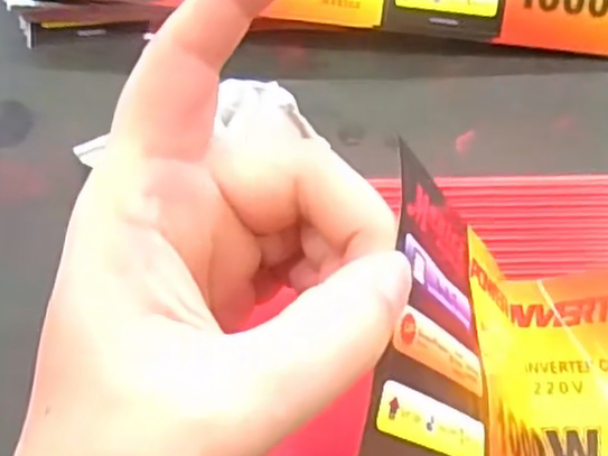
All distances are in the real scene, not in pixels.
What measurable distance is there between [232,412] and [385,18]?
0.940 ft

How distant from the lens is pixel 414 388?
0.615 ft

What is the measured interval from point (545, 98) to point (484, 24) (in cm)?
5.0

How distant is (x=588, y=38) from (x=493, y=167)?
87 mm

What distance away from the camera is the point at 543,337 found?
278 mm

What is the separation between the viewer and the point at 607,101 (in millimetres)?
411

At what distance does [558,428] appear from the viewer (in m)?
0.265

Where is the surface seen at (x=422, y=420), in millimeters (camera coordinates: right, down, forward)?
(28, 45, 189)

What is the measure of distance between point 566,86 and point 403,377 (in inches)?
10.97

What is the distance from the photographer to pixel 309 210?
0.635 ft

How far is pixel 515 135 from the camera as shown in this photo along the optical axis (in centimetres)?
40.2

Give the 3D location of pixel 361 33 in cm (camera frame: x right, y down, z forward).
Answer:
(2.9, -9.9, 40.8)

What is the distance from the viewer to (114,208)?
0.586 feet

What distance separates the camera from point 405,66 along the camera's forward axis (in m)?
0.417

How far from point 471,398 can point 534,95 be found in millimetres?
241

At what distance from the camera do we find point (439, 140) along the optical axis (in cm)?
39.6

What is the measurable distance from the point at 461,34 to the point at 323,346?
282 millimetres

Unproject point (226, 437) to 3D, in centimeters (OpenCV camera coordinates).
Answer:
(-1.5, 4.0, 15.4)
